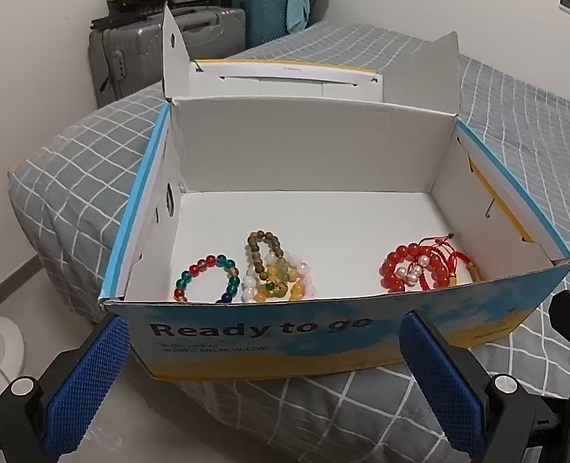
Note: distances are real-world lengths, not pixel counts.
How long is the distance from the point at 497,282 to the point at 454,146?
0.778 ft

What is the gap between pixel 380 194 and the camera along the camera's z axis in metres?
0.416

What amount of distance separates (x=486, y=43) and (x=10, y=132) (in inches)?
64.65

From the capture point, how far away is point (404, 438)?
0.232 meters

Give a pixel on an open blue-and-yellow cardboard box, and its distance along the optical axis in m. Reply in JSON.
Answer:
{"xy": [321, 337], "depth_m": 0.194}

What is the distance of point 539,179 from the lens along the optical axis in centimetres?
54.7

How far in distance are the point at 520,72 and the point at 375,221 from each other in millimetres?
1195

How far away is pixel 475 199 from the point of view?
1.095 feet

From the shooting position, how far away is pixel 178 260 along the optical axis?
0.315 metres

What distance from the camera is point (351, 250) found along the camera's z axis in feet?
1.124

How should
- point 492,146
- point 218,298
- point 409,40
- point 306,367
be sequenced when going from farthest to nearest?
point 409,40 > point 492,146 > point 218,298 > point 306,367

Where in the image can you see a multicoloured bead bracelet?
(206, 277)

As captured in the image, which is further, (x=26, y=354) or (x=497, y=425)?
(x=26, y=354)

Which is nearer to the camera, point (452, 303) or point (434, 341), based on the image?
point (434, 341)

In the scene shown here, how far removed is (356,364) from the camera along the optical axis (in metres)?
0.243

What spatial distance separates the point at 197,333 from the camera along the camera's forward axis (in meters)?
0.175

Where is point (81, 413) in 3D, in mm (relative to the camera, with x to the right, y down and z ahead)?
(-54, 50, 69)

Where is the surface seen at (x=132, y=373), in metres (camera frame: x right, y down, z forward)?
(-0.388, 0.371, 0.748)

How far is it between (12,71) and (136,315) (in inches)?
34.49
